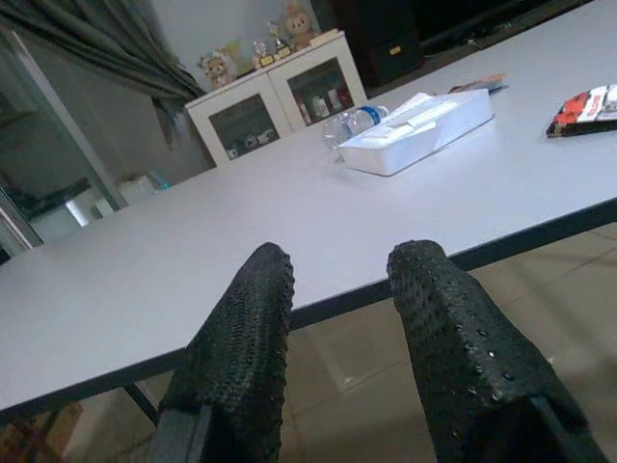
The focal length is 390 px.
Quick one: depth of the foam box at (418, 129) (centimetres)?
It's roughly 42.2cm from the lens.

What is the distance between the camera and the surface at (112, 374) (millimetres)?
Roughly 298mm.

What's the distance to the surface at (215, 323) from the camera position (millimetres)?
Estimated at 69mm.

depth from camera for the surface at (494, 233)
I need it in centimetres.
About 25.2cm.

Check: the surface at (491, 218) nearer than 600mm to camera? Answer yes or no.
yes

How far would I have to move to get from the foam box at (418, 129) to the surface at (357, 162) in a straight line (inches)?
That's roughly 3.1in.

